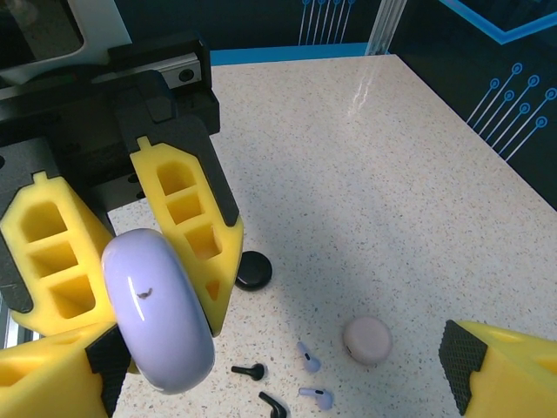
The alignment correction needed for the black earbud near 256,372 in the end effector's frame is 2.5 cm left and 21.5 cm down.
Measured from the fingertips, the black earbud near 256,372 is 26.9 cm away.
